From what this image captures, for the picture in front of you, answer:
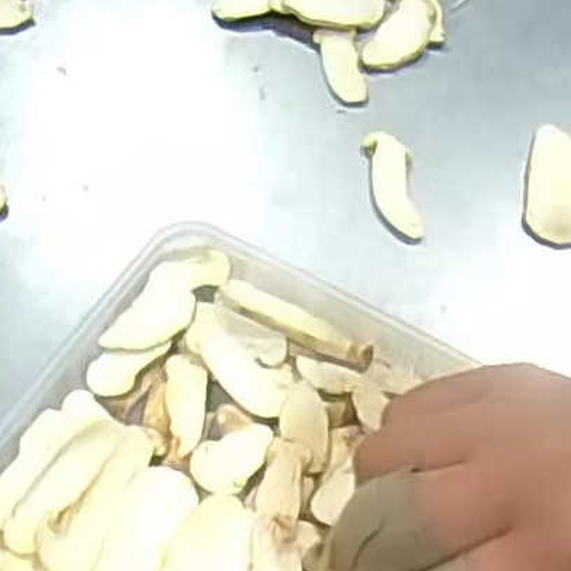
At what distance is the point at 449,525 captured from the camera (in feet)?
0.823

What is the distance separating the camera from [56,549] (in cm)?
31.2

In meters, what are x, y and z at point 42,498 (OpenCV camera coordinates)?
(-0.080, 0.070, 0.322)

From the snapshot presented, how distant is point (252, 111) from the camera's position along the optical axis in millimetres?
442

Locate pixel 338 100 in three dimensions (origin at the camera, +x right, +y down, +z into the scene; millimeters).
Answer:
(24, -86, 450)

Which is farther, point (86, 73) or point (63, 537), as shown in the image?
point (86, 73)

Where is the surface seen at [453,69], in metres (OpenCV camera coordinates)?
(0.079, -0.102, 0.460)

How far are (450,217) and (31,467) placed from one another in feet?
0.648

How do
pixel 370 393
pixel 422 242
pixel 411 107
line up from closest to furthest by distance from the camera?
pixel 370 393, pixel 422 242, pixel 411 107

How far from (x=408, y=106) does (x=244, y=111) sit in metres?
0.076

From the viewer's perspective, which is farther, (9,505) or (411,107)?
(411,107)

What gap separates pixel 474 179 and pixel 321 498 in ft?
0.547

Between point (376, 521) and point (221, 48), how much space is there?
285 mm

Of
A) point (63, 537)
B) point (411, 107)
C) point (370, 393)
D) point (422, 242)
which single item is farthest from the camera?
point (411, 107)

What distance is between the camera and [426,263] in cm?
40.3

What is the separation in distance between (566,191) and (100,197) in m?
0.201

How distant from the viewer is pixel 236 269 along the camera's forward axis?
381mm

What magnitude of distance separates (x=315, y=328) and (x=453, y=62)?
0.539 feet

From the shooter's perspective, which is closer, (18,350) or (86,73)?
(18,350)

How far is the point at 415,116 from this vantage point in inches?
17.55

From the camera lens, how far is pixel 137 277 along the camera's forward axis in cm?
37.6

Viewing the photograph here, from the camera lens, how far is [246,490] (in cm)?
33.7

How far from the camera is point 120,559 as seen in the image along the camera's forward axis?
1.023 ft
